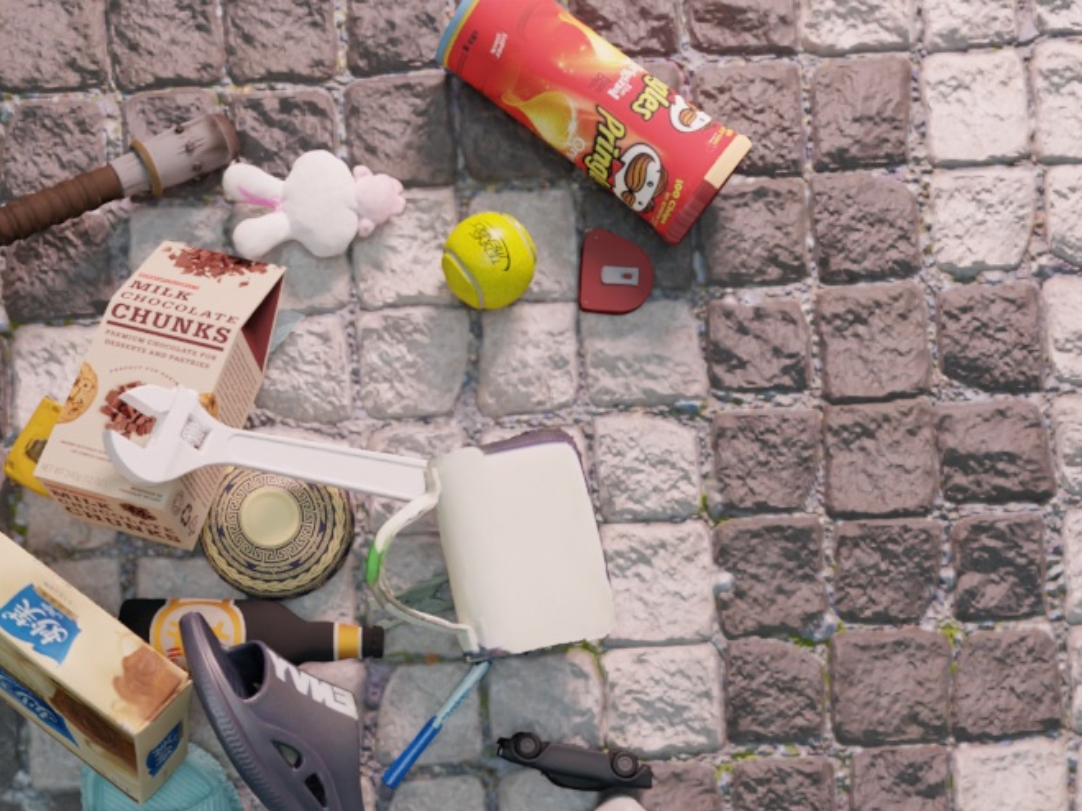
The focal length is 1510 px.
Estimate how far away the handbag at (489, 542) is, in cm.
102.4
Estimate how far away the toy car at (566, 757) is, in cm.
106.0
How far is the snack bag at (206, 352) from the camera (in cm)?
102.9
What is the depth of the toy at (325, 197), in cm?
106.5
